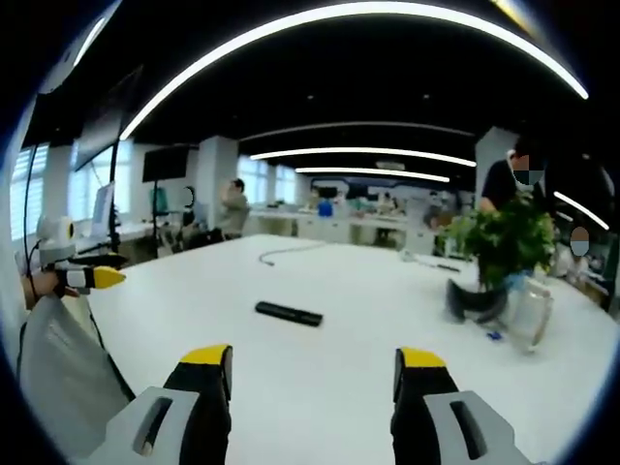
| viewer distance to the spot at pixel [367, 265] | 0.800 m |
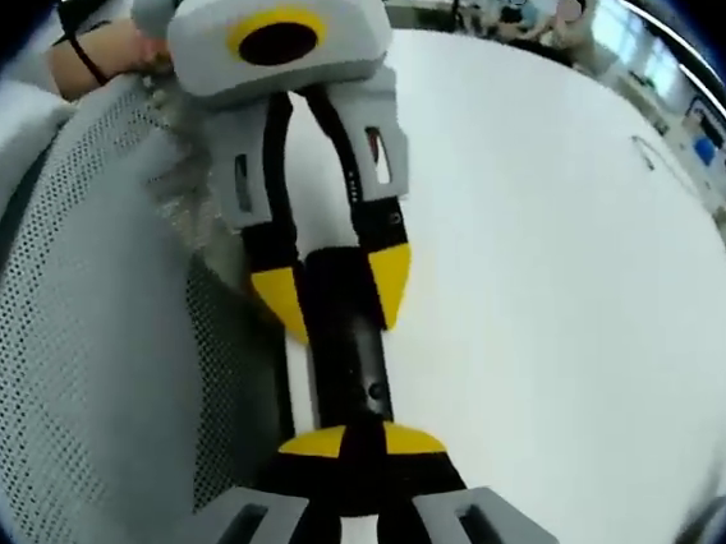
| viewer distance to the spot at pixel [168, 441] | 0.096 m |
